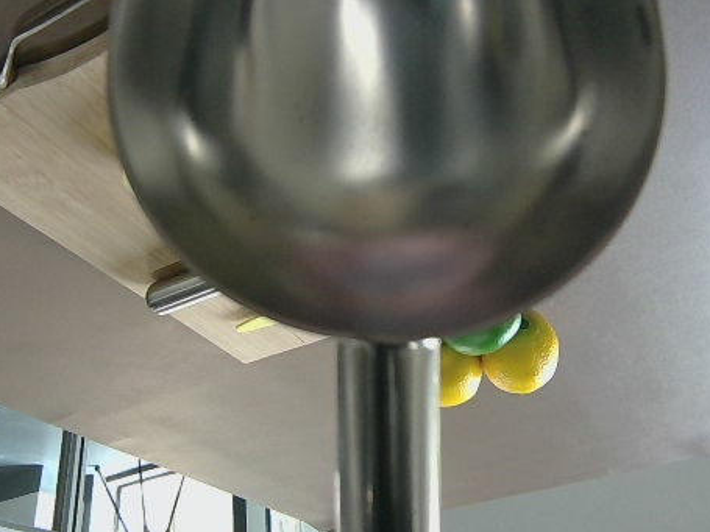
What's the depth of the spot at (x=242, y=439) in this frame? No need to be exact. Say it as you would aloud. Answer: eighty-two centimetres
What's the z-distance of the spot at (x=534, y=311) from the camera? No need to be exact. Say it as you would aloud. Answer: sixty-three centimetres
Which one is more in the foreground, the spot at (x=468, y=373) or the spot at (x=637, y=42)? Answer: the spot at (x=637, y=42)
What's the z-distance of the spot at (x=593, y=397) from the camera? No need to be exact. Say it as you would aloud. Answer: eighty-two centimetres
